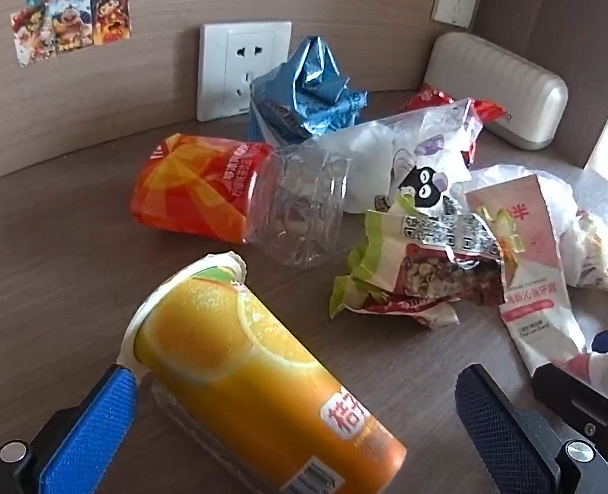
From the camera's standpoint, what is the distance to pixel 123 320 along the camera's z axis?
16.0 centimetres

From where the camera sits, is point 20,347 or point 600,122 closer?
point 20,347

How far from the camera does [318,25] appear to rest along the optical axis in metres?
0.324

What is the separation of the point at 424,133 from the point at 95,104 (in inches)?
8.99

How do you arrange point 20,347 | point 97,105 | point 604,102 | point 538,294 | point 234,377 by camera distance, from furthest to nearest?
point 604,102, point 97,105, point 538,294, point 20,347, point 234,377

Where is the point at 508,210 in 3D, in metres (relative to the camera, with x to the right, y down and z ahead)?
(0.116, -0.021, 0.201)

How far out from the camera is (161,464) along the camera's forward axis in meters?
0.117

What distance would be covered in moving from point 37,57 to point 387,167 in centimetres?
23.9

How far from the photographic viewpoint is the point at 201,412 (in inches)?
4.22

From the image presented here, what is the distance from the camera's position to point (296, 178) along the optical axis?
187mm

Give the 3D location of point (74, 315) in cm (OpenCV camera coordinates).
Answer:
(-10.6, 3.1, 15.7)

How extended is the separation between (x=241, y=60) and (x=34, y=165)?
0.184m

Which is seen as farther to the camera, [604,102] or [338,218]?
[604,102]

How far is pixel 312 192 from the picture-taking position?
183 millimetres

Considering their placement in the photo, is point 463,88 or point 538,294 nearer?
point 538,294

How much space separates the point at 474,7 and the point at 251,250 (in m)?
0.486

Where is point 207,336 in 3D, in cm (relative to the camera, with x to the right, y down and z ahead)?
(-2.8, 2.6, 10.9)

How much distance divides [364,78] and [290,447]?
400 millimetres

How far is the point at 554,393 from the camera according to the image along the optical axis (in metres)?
0.143

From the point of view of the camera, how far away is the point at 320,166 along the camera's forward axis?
190mm

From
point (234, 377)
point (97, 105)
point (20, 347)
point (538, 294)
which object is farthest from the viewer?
point (97, 105)

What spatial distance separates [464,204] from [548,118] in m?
0.275

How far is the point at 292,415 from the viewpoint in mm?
101
